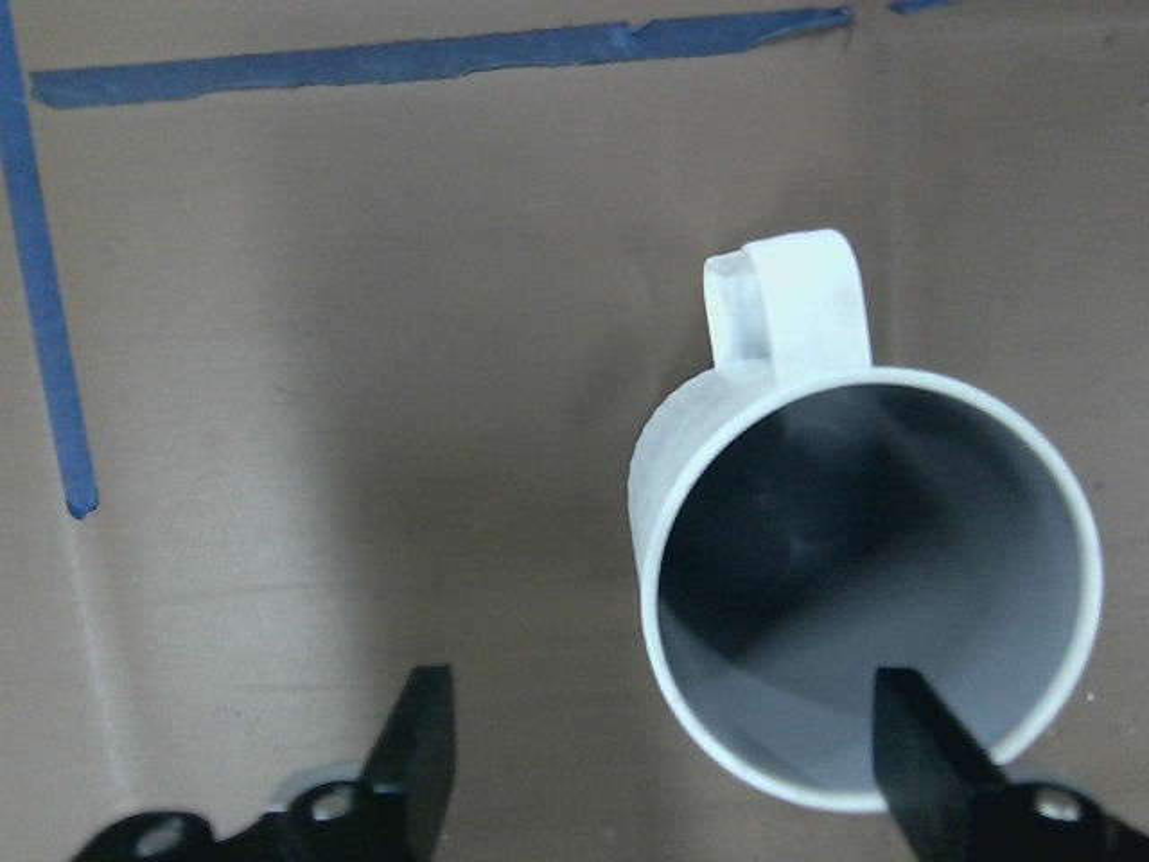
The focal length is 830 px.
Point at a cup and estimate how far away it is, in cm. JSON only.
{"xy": [844, 516], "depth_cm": 24.1}
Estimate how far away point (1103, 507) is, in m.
0.25
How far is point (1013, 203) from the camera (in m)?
0.23
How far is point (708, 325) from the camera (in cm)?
23.9
